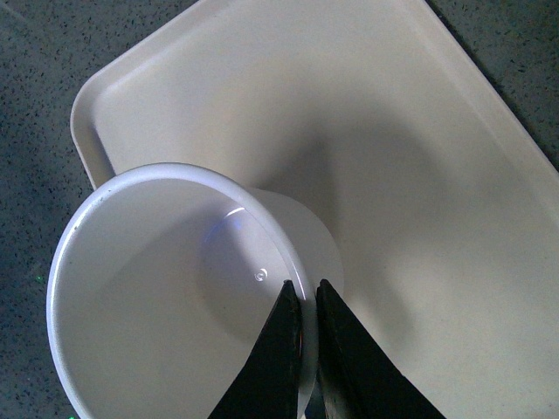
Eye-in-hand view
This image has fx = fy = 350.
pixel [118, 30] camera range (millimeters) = 233
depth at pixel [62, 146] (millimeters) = 229
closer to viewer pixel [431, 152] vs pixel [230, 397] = pixel [230, 397]
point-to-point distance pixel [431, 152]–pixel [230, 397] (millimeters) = 165
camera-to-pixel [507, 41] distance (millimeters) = 182
